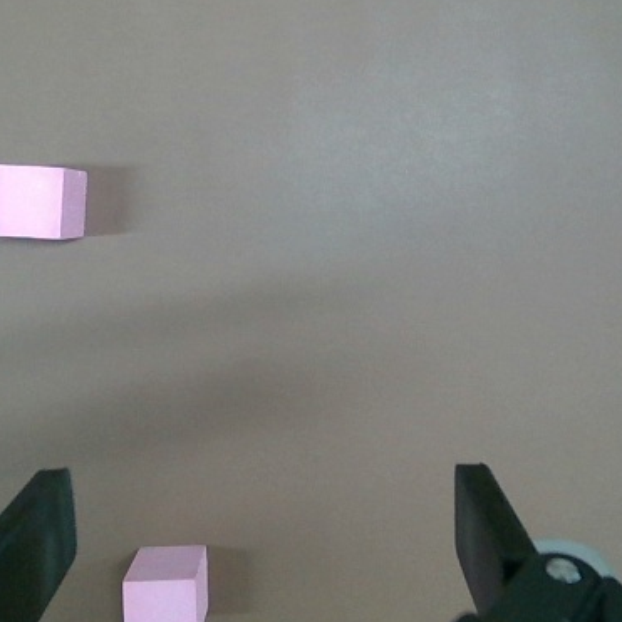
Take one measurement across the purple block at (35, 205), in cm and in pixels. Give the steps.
True size ~ 5.8 cm
Endpoints: (34, 237), (38, 166)
Size in pixels = sqrt((38 - 34)**2 + (237 - 166)**2) = 71 px
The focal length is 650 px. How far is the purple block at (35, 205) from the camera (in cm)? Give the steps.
Depth = focal length * true size / size in pixels = 650 * 5.8 / 71 = 53.1 cm
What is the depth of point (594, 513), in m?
0.595
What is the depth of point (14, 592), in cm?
11.9
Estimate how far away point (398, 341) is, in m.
0.592
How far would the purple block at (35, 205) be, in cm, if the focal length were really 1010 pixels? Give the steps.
Depth = focal length * true size / size in pixels = 1010 * 5.8 / 71 = 82.5 cm
